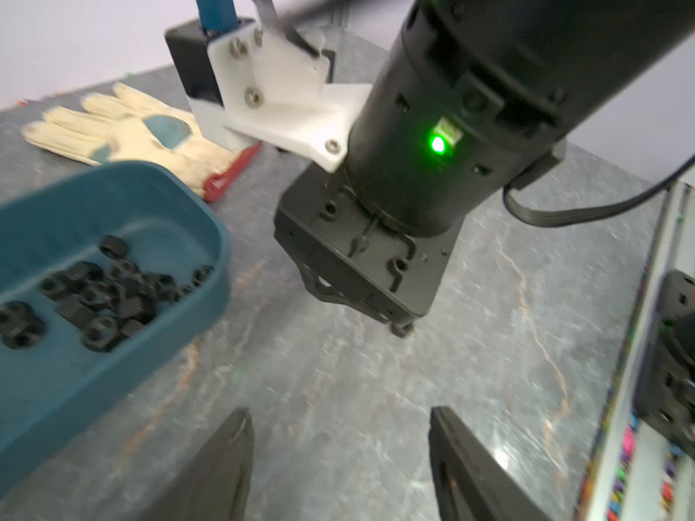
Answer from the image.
(1) Along the gripper frame's vertical axis, how far is the glove from where the gripper points? Tell me briefly.
Solution: It's 0.061 m up.
(2) Going 0.2 m along the direction the fingers point: short of the black nut at 71,310 still?
Solution: no
(3) How far past the fingertips, in the pointing direction, is the glove? Tell me briefly.
Solution: Close to 0.317 m.
(4) Project the fingertip-to-teal storage box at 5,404 vector onto the approach axis: how long is it? Tell me briefly.
Solution: About 0.075 m.
(5) How far is the teal storage box laterally from where the fingertips are? Tell me briefly.
Solution: My estimate is 0.230 m left.
(6) Would you say the black nut at 71,310 is left or right of the gripper? Tell me briefly.
Solution: From what I can see, left.
(7) Measure the sideways offset of the glove from the jaws. Tell me briefly.
Solution: 0.249 m left.
